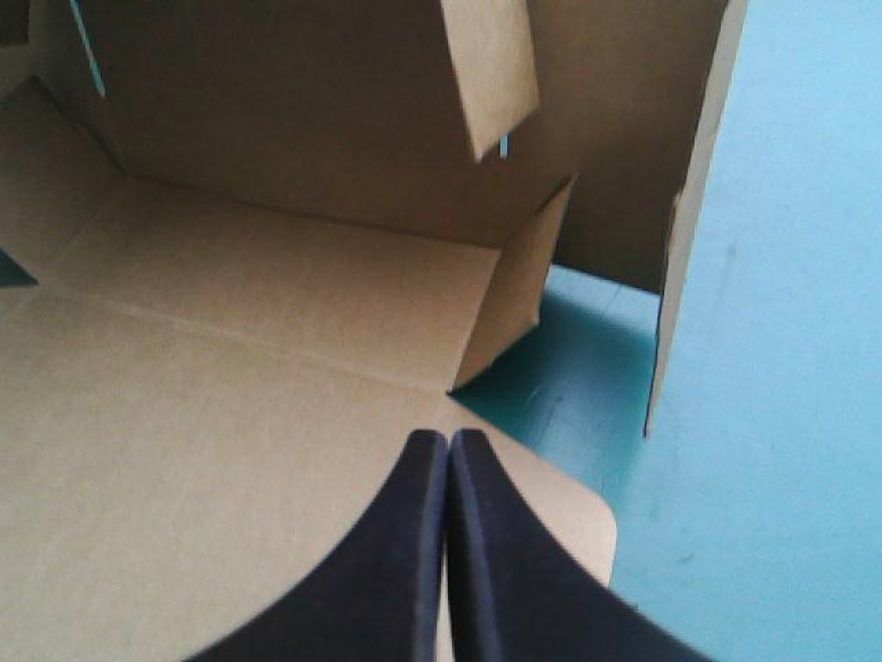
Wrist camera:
What distance lies between the flat board at 206,415 and the tips of the gripper in centimeters?
Answer:
28.2 cm
